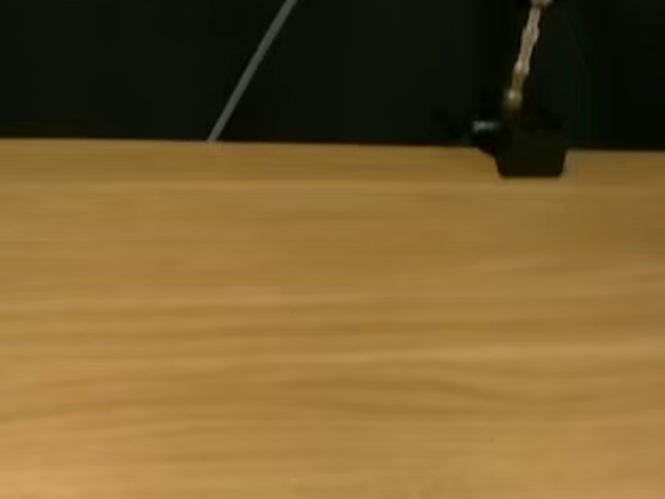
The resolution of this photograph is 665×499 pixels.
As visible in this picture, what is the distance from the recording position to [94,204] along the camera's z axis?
50.6 centimetres

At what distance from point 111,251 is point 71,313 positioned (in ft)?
0.205

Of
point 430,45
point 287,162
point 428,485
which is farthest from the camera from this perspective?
point 430,45

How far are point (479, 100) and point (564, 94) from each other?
0.104 meters

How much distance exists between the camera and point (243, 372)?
392 millimetres

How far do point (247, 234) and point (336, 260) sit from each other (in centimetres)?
5.6

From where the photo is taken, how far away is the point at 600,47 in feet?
2.353

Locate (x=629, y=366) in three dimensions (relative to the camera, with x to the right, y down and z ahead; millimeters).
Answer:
(149, 60, 437)

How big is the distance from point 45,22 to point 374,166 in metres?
0.255

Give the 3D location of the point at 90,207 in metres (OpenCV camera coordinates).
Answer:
(-0.150, -0.026, 0.505)

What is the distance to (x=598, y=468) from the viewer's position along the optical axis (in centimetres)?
37.0

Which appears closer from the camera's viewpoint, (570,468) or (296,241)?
(570,468)

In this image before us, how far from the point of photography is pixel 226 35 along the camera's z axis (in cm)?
60.8

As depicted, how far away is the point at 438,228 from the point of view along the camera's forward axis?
21.04 inches

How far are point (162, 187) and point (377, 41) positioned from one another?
0.206 metres

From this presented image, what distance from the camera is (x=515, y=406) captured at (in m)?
0.398

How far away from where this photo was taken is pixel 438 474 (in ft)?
1.160

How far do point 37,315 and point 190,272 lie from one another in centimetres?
8.9

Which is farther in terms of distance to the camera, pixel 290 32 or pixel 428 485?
pixel 290 32

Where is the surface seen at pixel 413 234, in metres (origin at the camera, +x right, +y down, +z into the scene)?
(0.048, -0.008, 0.523)

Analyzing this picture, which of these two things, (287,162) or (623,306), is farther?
(287,162)

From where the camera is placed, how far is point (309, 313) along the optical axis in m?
0.440

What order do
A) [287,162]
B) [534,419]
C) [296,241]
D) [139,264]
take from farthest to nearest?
[287,162] > [296,241] > [139,264] > [534,419]
